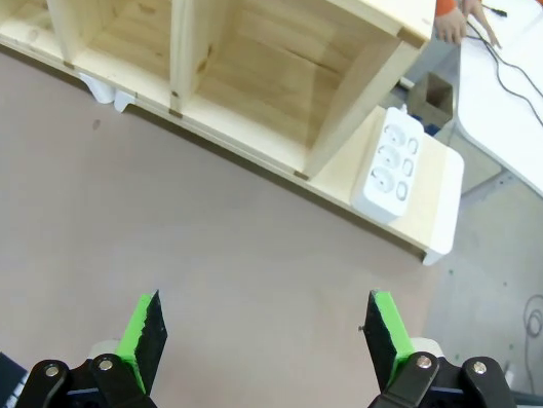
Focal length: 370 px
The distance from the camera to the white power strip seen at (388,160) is 20.0 inches.
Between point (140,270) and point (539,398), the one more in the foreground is point (140,270).
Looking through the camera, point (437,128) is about 68.2 inches away.
